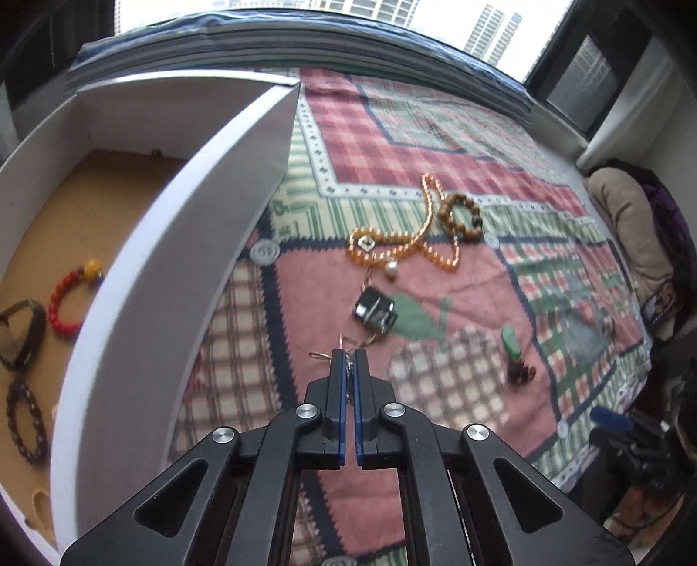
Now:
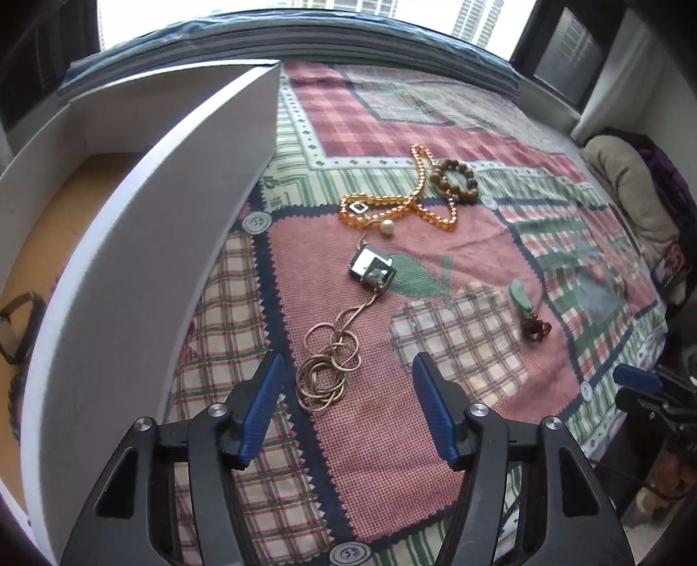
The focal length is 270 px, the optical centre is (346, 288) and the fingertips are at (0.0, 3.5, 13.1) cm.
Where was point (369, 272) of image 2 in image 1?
[372, 315]
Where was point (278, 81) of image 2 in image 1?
[297, 102]
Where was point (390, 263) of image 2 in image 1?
[392, 307]
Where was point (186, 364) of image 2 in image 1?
[194, 395]
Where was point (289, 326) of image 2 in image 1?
[293, 364]
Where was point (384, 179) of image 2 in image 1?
[392, 212]
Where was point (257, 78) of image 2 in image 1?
[277, 102]
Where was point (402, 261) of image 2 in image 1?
[403, 303]
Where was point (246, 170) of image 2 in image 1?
[257, 195]
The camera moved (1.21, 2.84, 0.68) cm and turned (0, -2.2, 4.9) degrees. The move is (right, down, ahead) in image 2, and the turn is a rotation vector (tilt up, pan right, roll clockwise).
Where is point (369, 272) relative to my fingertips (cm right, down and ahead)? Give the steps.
In image 1: (372, 315)
Lens distortion: small
Corrected for the turn = (372, 315) rotated by (0, 2.2, -4.9) degrees = (385, 312)
Parallax in y = 312 − 272 = 40 px
Pixels from centre = 312 − 288 = 24 px
Depth = (focal length × move down − pixels from centre × move ahead) ÷ parallax = (270 × 2.84 − 24 × 0.68) ÷ 40 = (766.8 − 16.32) ÷ 40 = 750.48 ÷ 40 = 18.8 cm
Right of the camera = (x − centre x) × depth ÷ focal length = (369 − 346) × 18.8 ÷ 270 = 1.6 cm
Down from the camera = (y − centre y) × depth ÷ focal length = (272 − 288) × 18.8 ÷ 270 = -1.1 cm
From the fingertips = (right, down, depth) − fingertips = (1.6, -1.1, 18.8) − (0.0, 3.5, 13.1) = (1.6, -4.6, 5.7) cm
Between the fingers? no
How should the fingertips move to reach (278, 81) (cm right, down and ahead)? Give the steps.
In image 1: (297, 102)
Lens distortion: too large to triangulate
Depth ≈ 17.5 cm
Right of the camera ≈ -5.8 cm
Down from the camera ≈ -17.7 cm
From the fingertips = (right, down, depth) − fingertips = (-5.8, -17.7, 17.5) − (0.0, 3.5, 13.1) = (-5.8, -21.2, 4.4) cm
Between the fingers? no
